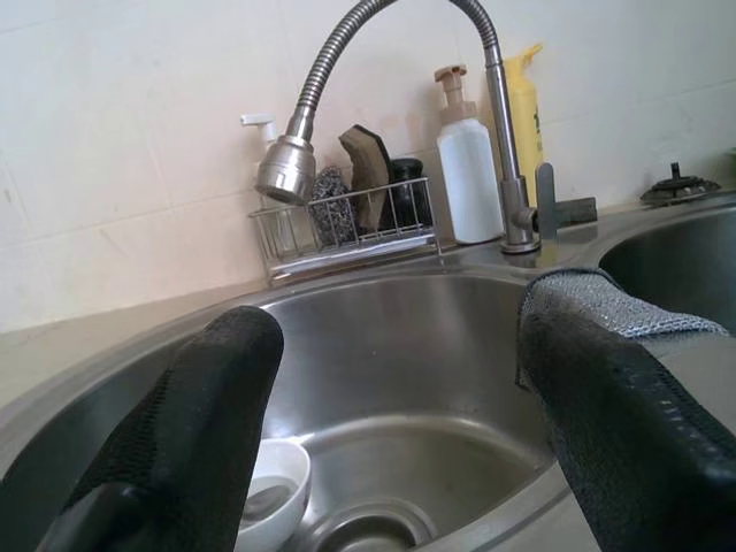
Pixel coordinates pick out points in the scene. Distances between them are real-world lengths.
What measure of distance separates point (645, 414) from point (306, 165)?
295mm

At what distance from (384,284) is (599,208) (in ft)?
0.949

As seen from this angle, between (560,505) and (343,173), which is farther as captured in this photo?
(343,173)

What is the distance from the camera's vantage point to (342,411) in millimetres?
512

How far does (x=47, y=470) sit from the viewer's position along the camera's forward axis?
0.297 meters

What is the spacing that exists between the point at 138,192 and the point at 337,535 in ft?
1.498

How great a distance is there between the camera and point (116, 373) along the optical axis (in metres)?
0.393

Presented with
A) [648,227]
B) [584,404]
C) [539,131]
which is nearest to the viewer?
[584,404]

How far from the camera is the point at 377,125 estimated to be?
559mm

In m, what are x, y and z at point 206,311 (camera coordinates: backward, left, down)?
(-0.500, 0.176, 0.037)

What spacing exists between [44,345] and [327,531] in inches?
14.55

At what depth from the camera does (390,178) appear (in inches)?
19.58

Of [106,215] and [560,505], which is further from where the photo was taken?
[106,215]

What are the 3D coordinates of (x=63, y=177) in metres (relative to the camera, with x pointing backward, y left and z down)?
(-0.583, 0.384, -0.123)

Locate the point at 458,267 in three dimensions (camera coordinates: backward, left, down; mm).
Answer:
(-476, -88, -9)

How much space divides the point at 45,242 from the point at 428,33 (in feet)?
1.775

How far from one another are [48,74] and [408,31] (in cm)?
42.8

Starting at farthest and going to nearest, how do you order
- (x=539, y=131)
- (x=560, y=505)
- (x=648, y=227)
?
(x=539, y=131) > (x=648, y=227) > (x=560, y=505)

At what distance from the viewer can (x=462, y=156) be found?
0.503m

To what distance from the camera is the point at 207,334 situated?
8.7 centimetres

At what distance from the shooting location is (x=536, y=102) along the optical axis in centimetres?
51.7

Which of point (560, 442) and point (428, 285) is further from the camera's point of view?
point (428, 285)

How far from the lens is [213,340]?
0.083m
